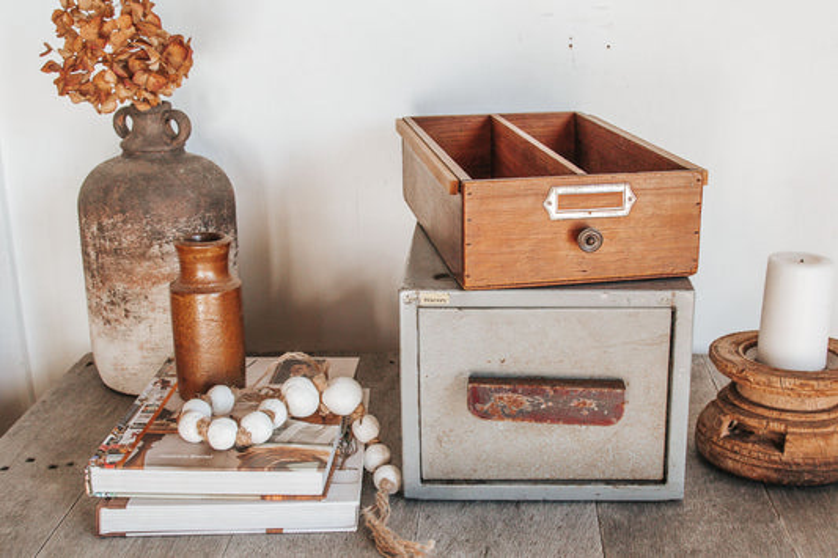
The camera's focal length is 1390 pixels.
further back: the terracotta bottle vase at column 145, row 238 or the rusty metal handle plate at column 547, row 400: The terracotta bottle vase.
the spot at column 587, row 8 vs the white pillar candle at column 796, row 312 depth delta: 28.1 centimeters.
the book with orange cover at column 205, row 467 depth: 113.7 centimeters.
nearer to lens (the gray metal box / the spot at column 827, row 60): The gray metal box.
